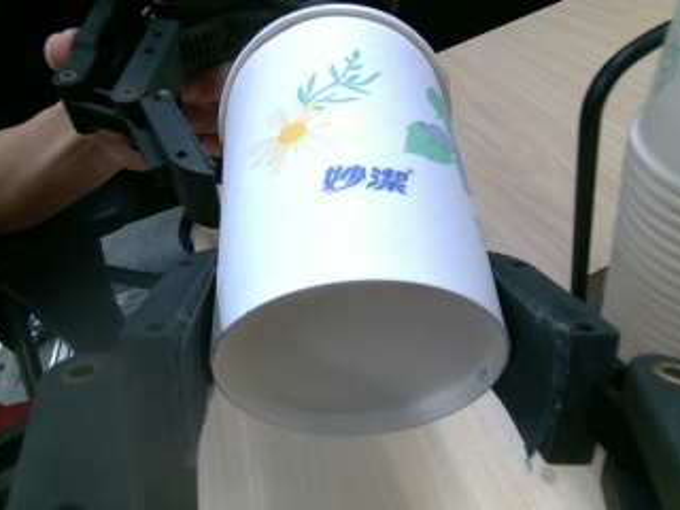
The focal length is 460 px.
How far from the camera would you say the surface at x=515, y=253 is? Measure in mm.
=> 271 mm
Estimate the camera's range to the surface at x=360, y=296. Measure in mm.
=> 62 mm
How far from the camera would you say the surface at x=411, y=39 is? Measure in mm.
=> 101 mm
